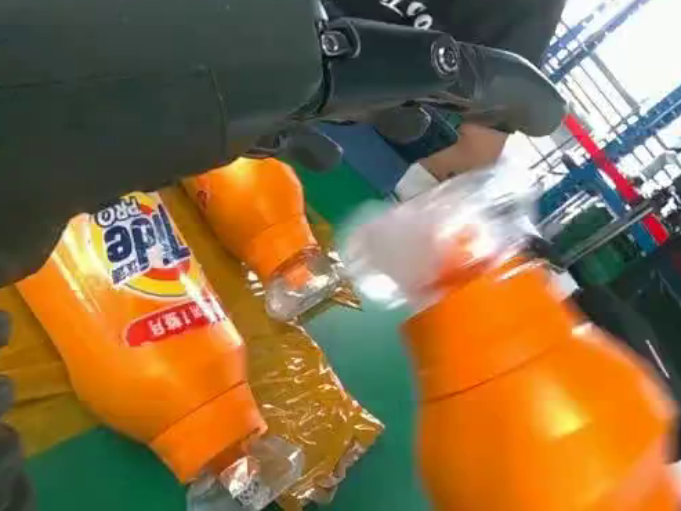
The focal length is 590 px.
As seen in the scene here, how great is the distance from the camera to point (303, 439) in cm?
38.0

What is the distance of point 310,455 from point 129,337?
15.4cm

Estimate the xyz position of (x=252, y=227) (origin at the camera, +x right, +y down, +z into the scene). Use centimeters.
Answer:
(-5.8, -1.9, 41.1)

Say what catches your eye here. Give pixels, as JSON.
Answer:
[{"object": "held bottle", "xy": [536, 435]}]

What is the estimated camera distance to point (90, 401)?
0.909 ft

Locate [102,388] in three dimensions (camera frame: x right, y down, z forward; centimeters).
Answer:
(-10.2, 5.8, 27.1)

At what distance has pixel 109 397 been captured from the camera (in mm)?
271

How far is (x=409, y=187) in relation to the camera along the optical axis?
79.6cm

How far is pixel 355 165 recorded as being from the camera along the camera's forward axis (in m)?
0.712

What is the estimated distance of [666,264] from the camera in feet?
4.693

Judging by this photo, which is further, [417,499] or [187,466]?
[417,499]

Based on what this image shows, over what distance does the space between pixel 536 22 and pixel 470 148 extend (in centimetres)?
19.9

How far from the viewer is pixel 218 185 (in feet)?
1.351

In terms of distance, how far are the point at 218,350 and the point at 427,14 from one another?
73.0 centimetres

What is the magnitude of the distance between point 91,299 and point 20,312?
59mm

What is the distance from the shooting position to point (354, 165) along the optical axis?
2.338ft
